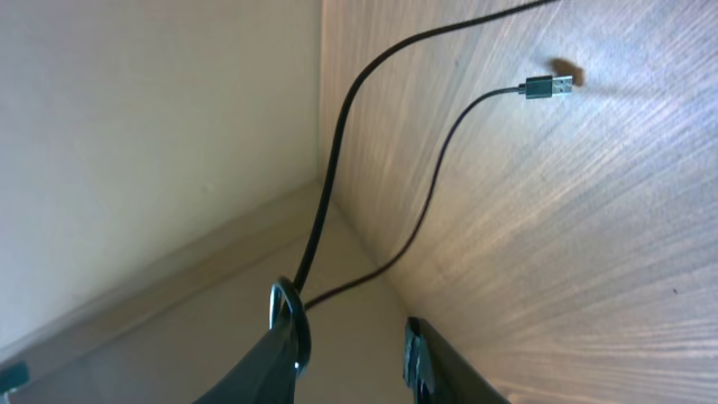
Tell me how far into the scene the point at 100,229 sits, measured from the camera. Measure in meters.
0.602 meters
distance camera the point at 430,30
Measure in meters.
0.342 meters
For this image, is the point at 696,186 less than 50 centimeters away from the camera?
Yes
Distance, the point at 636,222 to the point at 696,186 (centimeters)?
4.9 centimeters
